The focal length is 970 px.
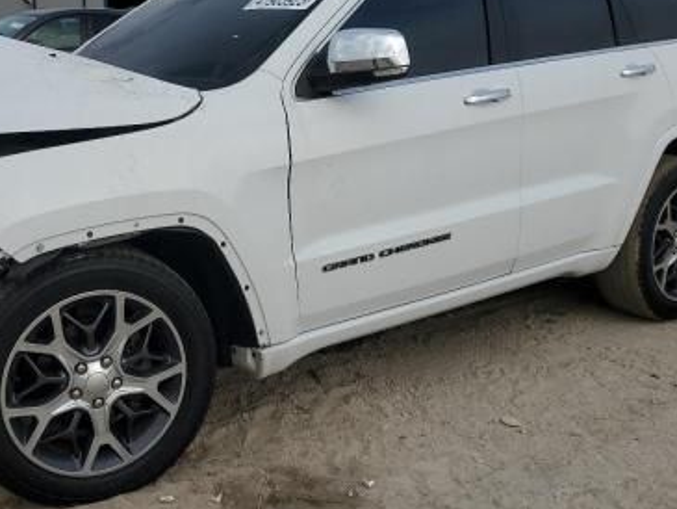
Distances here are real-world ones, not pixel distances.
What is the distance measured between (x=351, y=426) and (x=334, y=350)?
80 cm

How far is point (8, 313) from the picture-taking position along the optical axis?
2.86m

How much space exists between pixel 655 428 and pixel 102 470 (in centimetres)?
211

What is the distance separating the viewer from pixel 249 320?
3.38 m

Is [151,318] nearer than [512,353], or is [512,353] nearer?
[151,318]

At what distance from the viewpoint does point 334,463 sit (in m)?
3.55

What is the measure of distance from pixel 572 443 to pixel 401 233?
1.00 m

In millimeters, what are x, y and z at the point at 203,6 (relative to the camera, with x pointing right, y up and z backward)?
(-583, 1069, -4134)

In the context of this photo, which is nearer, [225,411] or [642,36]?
[225,411]

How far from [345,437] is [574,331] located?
5.55 feet

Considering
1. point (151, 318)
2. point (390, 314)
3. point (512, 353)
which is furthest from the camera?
point (512, 353)

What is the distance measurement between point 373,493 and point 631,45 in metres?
2.61

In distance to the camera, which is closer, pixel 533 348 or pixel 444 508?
pixel 444 508

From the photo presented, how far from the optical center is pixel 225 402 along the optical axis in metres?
4.06

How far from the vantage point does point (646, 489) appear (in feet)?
11.2

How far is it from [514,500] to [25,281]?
5.73 feet

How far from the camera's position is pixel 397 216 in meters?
3.73

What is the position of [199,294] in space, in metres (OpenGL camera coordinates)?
(-0.50, -0.14, -3.48)

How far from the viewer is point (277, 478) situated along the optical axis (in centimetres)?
344

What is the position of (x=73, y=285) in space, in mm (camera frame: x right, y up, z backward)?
(-822, -96, -2958)

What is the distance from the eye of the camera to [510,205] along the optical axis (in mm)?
4143

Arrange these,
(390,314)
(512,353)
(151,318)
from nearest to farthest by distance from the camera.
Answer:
(151,318), (390,314), (512,353)

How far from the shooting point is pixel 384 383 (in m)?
4.26
